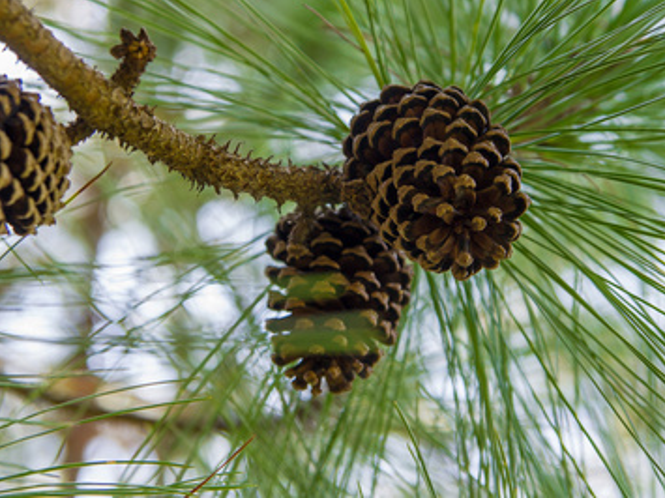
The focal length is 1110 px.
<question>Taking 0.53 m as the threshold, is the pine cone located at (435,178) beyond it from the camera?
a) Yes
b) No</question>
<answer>b</answer>
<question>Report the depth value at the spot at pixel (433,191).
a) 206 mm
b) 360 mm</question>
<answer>b</answer>
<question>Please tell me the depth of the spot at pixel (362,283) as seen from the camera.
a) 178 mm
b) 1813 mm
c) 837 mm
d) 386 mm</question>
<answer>d</answer>
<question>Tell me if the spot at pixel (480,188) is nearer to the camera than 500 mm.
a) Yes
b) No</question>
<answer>a</answer>
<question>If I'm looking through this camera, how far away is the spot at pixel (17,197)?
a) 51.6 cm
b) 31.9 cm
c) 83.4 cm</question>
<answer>b</answer>
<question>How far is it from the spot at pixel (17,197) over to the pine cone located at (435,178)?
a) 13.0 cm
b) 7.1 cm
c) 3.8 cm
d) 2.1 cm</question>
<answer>a</answer>
